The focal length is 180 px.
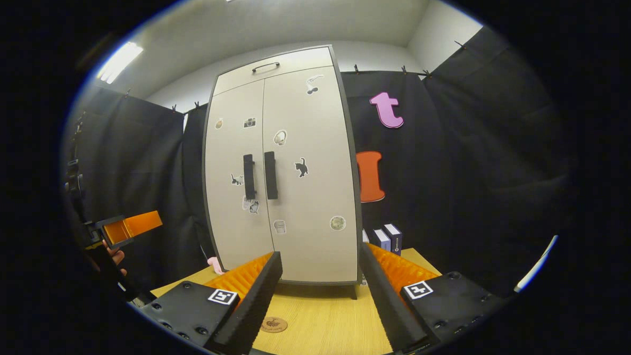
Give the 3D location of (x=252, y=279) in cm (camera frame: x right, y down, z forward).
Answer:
(-4.3, 8.0, 9.2)

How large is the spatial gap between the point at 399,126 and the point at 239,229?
1.053m

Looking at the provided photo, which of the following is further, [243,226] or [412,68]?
[412,68]

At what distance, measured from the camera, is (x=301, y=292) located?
57.8 cm

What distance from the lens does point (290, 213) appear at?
47.0 centimetres

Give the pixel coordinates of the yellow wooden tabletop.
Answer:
(323, 322)

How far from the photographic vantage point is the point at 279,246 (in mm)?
474

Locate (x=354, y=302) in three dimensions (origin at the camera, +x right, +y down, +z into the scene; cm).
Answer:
(15.3, 54.6, 47.8)

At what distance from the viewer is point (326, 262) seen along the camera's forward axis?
45.6cm

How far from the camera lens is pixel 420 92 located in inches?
35.92

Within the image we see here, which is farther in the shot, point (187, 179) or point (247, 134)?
point (187, 179)

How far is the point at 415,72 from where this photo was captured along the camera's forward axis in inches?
37.04

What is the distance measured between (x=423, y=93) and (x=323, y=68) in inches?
35.39

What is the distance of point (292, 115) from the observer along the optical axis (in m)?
0.484

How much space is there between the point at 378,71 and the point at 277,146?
1097mm

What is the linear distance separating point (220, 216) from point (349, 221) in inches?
16.72

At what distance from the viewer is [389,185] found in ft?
3.043
